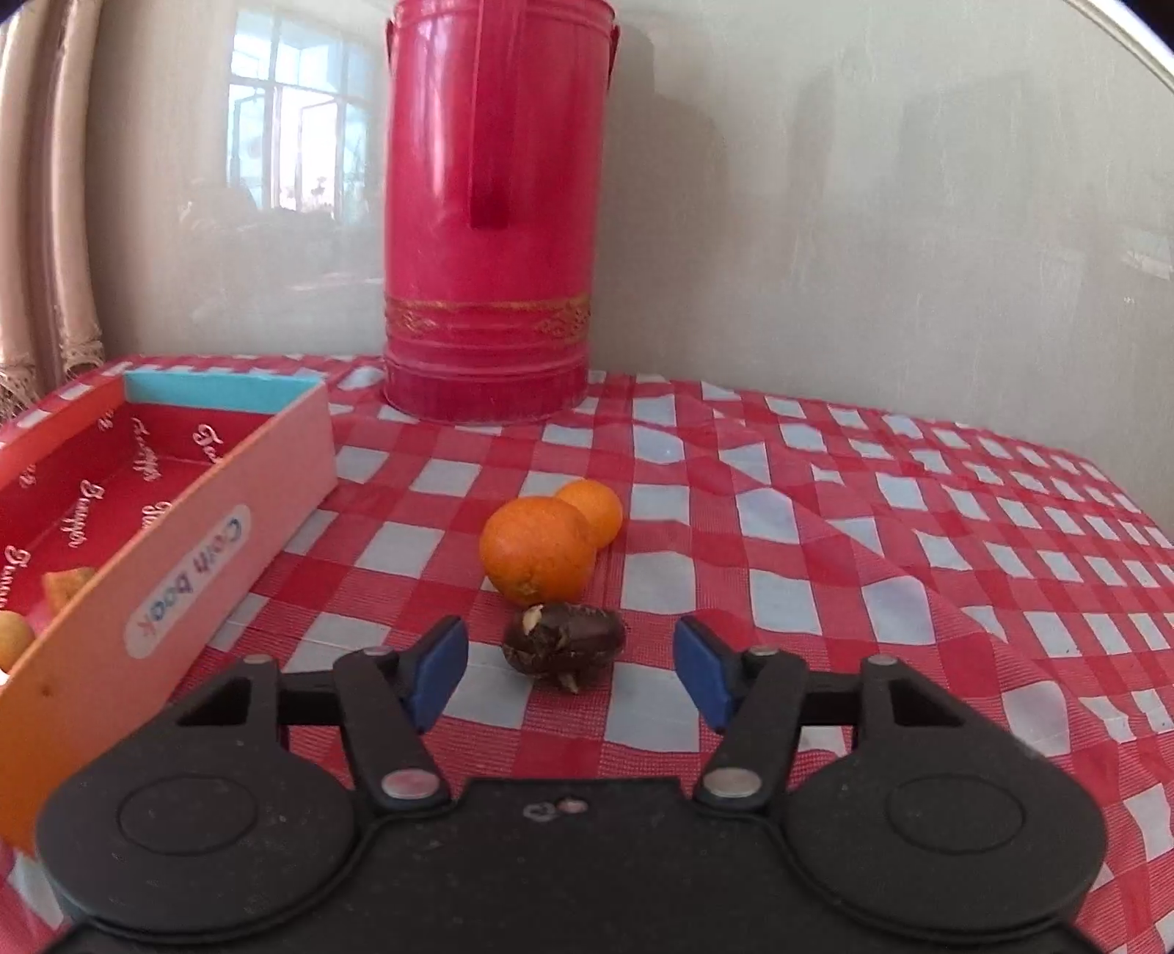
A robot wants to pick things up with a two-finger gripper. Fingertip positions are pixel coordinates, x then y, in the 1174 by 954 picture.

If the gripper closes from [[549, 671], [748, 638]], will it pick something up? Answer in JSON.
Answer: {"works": false, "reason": "finger_hits_object"}

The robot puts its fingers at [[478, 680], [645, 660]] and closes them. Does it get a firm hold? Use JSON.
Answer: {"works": true}

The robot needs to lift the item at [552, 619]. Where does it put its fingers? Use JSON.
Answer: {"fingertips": [[464, 715], [648, 618]]}

